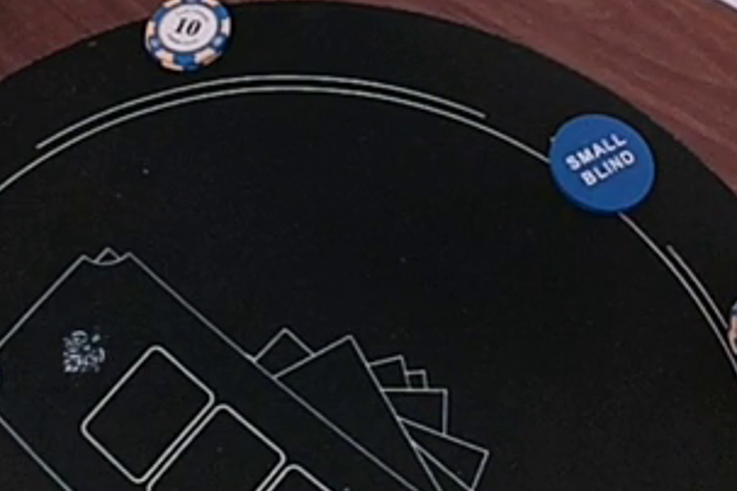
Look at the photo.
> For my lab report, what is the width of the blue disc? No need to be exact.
The blue disc measures 47 mm across.
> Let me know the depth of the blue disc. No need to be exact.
From the viewpoint of this photo, the blue disc is 365 mm away.
